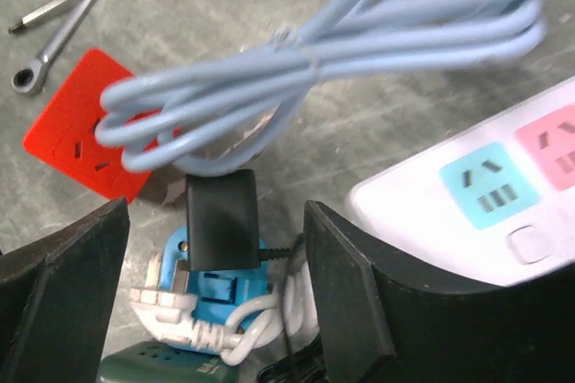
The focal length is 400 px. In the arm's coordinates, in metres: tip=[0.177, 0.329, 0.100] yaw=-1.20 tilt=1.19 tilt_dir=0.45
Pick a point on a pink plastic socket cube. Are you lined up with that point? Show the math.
Pink plastic socket cube: pixel (572, 154)
Going straight down, the gripper lands at: (236, 225)
Gap right in the image: about 0.159 m
Gap up in the image: about 0.033 m
Image right, in the arm's axes = (cos(yaw), sin(yaw)) = (cos(-1.20), sin(-1.20)) = (0.362, -0.932)
Image up, in the arm's axes = (-sin(yaw), cos(yaw)) = (0.932, 0.362)
Move = gap right * image right + gap up * image up = 0.159 * (0.362, -0.932) + 0.033 * (0.932, 0.362) = (0.088, -0.136) m
Target = tip + move = (0.177, 0.329) + (0.088, -0.136) = (0.265, 0.193) m
Length of the move = sqrt(0.088^2 + (-0.136)^2) = 0.162 m
Lined up (within 0.02 m)? 0.162 >= 0.02, so no
